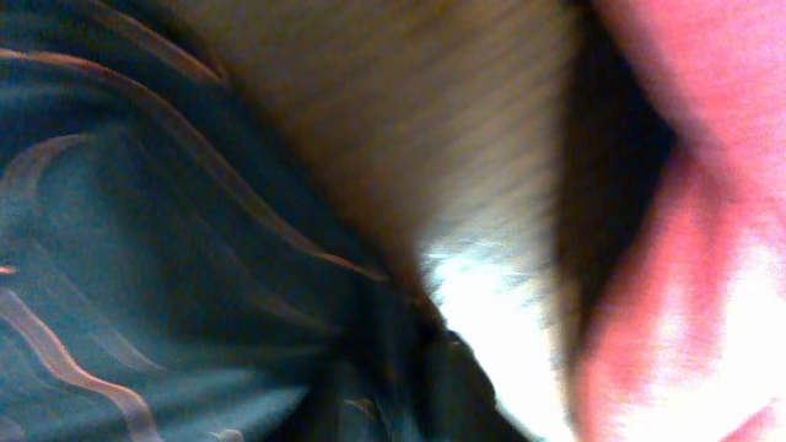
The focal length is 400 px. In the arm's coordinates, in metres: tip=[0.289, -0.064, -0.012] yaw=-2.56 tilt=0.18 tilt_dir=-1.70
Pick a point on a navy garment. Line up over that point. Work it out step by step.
Navy garment: pixel (209, 321)
Where the gripper would land: (388, 365)
Error right in the image ≈ -0.040 m
Error up in the image ≈ 0.014 m
Image right, in the arm's axes = (cos(yaw), sin(yaw)) = (cos(-2.56), sin(-2.56)) = (-0.836, -0.549)
Image up, in the arm's axes = (-sin(yaw), cos(yaw)) = (0.549, -0.836)
Move = error right × image right + error up × image up = -0.040 × (-0.836, -0.549) + 0.014 × (0.549, -0.836) = (0.041, 0.010) m
New position = tip + move = (0.289, -0.064) + (0.041, 0.010) = (0.330, -0.054) m
Distance to move = √(0.041² + 0.010²) = 0.042 m
Lined up to begin with (within 0.02 m)? 0.042 ≥ 0.02, so no
